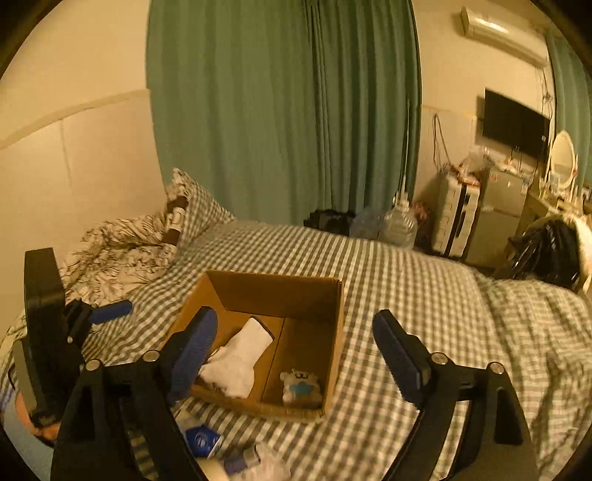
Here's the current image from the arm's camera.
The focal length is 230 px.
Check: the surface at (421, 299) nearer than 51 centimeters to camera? Yes
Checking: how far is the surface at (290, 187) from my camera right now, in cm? 169
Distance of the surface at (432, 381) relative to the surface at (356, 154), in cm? 213
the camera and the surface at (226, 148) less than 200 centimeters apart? Yes
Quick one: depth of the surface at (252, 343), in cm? 32
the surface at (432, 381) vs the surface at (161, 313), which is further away surface at (161, 313)
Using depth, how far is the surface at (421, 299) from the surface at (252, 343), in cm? 32
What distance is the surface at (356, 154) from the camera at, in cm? 193
